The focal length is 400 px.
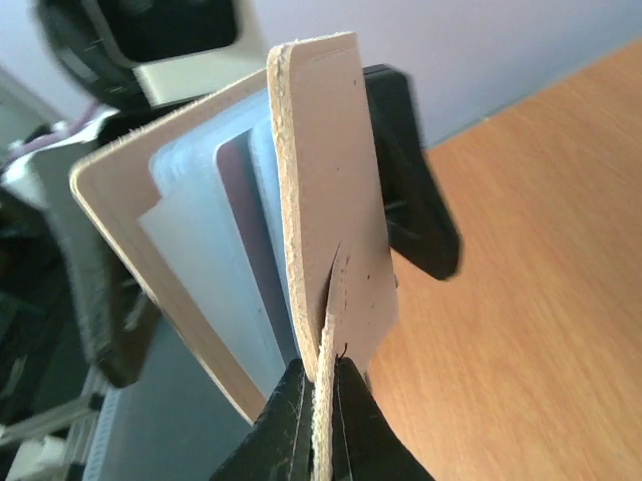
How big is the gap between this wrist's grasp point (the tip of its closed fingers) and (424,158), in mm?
73

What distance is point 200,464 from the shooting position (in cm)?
51.7

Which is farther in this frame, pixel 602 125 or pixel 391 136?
pixel 602 125

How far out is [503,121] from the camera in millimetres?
579

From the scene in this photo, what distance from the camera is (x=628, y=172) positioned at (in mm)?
434

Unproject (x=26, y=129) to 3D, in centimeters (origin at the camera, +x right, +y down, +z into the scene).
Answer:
(-53.8, -19.9, 72.0)

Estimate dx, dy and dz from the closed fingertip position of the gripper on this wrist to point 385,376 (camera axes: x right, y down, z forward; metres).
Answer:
(0.077, 0.126, 0.357)

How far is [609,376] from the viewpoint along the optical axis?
0.340 metres

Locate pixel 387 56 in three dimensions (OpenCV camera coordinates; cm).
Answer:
(10.6, -27.6, 59.8)

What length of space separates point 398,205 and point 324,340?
84 millimetres

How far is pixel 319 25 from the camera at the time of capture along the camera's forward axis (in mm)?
558

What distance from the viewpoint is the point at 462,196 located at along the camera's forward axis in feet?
1.771

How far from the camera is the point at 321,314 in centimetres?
9.1

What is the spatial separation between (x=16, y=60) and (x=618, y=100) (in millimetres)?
814

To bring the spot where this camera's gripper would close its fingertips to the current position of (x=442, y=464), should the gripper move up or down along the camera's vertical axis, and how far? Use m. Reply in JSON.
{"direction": "down", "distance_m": 0.181}

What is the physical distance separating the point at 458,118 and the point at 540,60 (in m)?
0.146

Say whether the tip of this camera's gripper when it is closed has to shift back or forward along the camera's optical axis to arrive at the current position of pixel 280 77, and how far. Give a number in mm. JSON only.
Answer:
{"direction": "back", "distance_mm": 23}

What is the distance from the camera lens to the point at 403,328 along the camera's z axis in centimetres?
47.5

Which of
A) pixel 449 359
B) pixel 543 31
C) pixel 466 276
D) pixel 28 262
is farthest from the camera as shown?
pixel 28 262

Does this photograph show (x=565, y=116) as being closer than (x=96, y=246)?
No

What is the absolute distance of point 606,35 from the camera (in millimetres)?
603

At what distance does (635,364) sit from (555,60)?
0.498 metres

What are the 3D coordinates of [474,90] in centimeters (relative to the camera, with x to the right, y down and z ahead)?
(26.0, -24.4, 65.1)

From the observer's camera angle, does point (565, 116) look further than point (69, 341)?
No

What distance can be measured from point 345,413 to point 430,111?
0.679 m

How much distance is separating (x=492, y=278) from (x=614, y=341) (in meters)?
0.129

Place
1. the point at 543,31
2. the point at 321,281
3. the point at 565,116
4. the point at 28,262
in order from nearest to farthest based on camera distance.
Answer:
1. the point at 321,281
2. the point at 565,116
3. the point at 543,31
4. the point at 28,262
